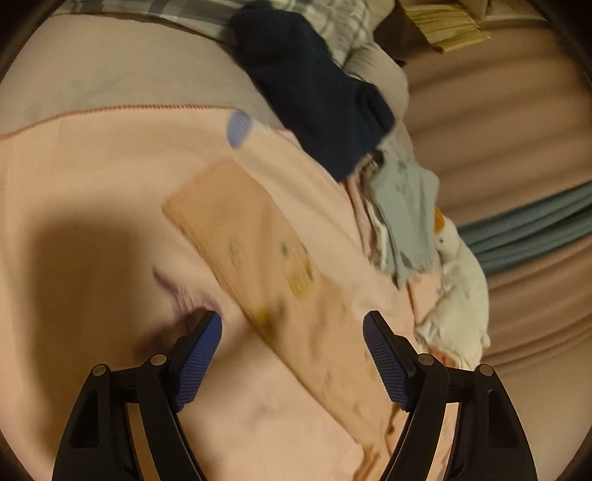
Operator: Say whether the grey-blue garment at [407, 207] is located less than 80 centimetres from the camera that shot this. Return JSON.
Robot: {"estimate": true}
Operator: From the camera, how far is the navy garment at [318, 96] in cm? Return JSON.
Robot: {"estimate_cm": 23.6}
Operator: what depth is the spot at pixel [322, 433] at
Measure in cm. Return JSON.
Robot: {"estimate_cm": 15.0}
Operator: Tell me how far into the scene the spot at pixel [273, 300] sits, measured from the camera. Measure in cm. Return JSON.
Robot: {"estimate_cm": 15.7}
Operator: How far back from the lens is the spot at pixel [233, 67] in cm? Return JSON.
Robot: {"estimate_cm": 20.2}
Operator: Straight-line distance, the navy garment at [318, 96] to the grey-blue garment at [407, 207] in cm? Return JSON.
Robot: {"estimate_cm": 27.8}
Operator: Which is closer: the spot at pixel [141, 104], the spot at pixel [457, 374]? Return JSON.
Robot: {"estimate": "spot at pixel [457, 374]"}
